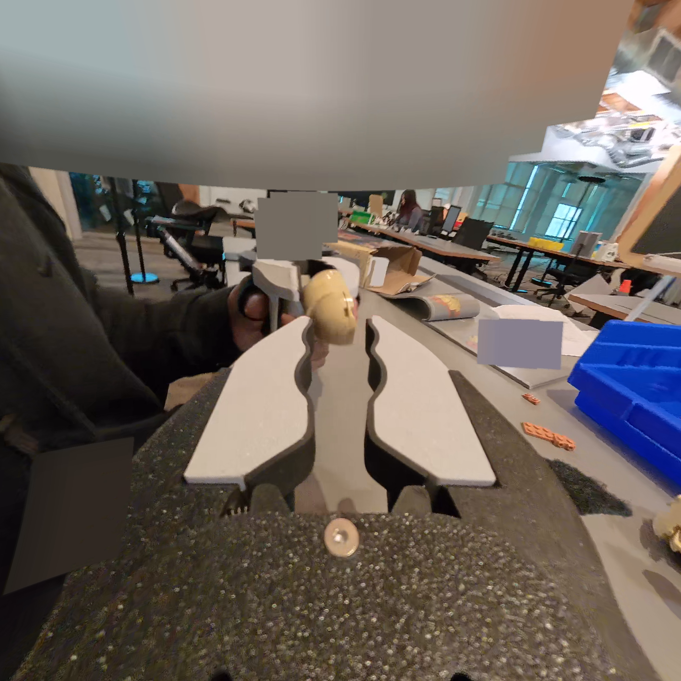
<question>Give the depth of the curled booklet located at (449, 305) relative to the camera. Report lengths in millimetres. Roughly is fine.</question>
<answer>498</answer>
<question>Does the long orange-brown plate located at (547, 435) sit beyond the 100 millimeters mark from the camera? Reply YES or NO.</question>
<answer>YES.</answer>
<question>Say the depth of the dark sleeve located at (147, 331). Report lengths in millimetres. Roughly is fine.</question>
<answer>292</answer>
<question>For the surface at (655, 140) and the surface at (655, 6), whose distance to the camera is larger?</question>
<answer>surface at (655, 140)</answer>
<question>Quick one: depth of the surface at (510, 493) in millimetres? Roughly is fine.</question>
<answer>61</answer>
